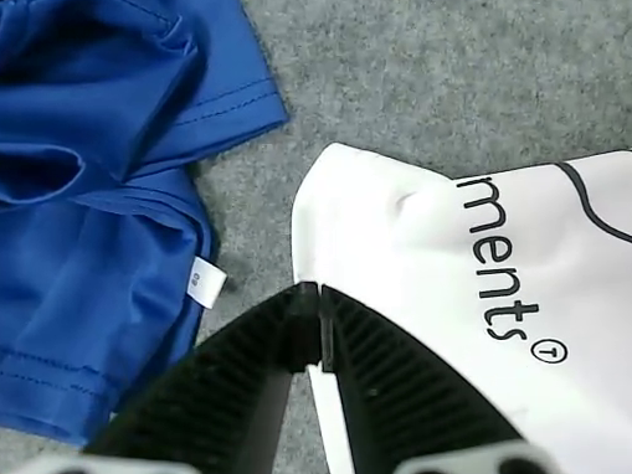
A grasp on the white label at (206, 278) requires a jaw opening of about 1.3 centimetres.
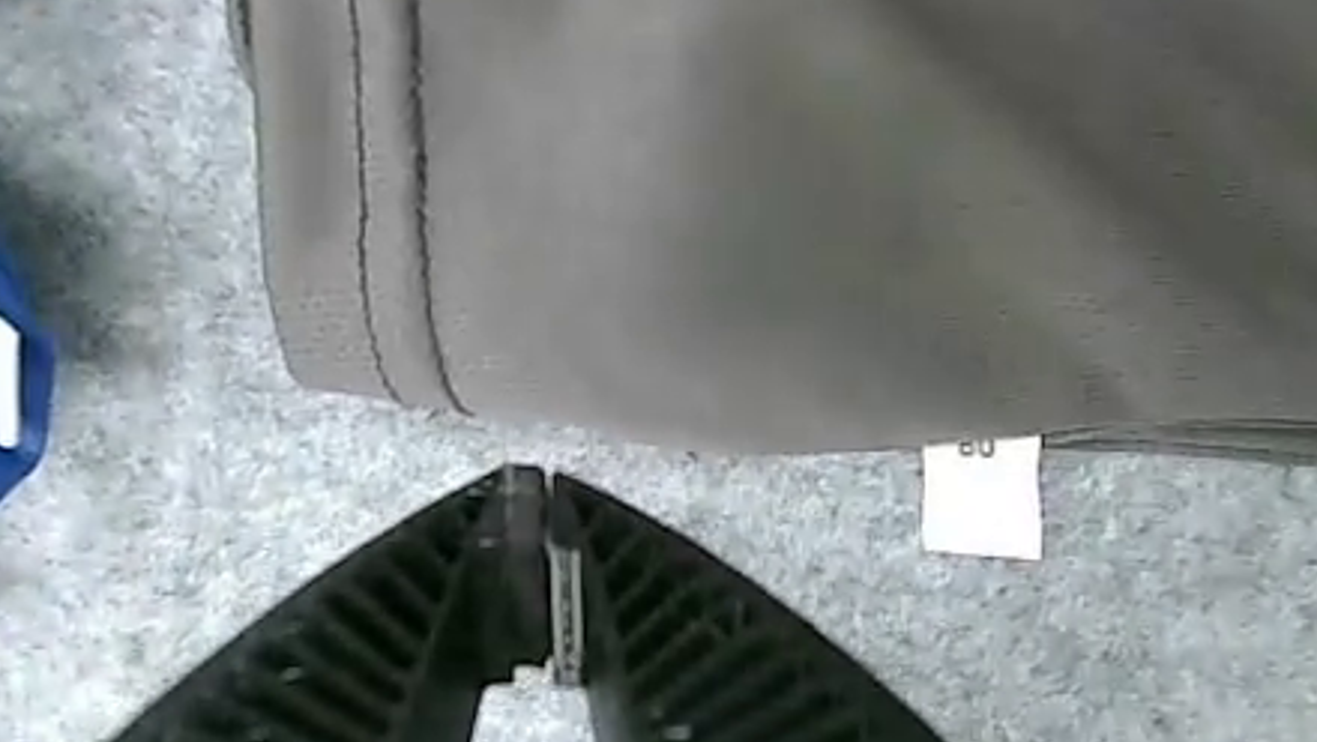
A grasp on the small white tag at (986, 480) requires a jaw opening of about 1.5 centimetres.
